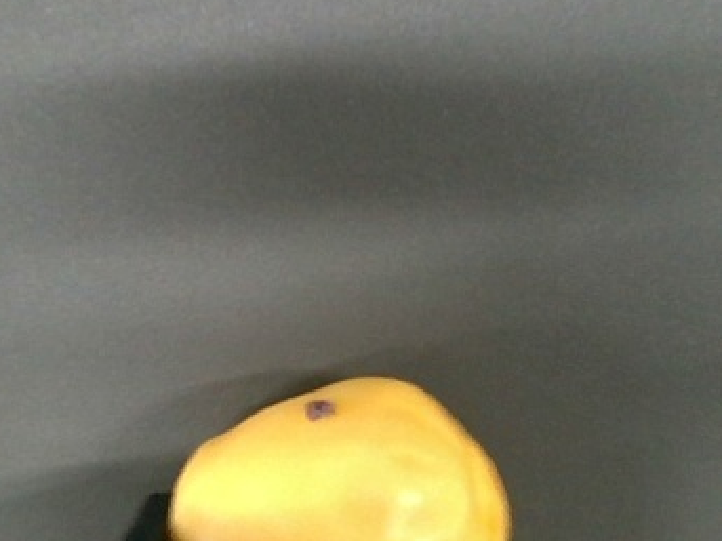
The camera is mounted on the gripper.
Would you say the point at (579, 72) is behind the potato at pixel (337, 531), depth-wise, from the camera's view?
yes
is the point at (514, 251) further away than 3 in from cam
yes
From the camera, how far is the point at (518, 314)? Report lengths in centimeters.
roughly 16.1 cm
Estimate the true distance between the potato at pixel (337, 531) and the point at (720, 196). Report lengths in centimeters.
roughly 9.7 cm
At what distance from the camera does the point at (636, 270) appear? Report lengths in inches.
roughly 6.3 in
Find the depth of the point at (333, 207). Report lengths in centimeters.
roughly 15.0 cm
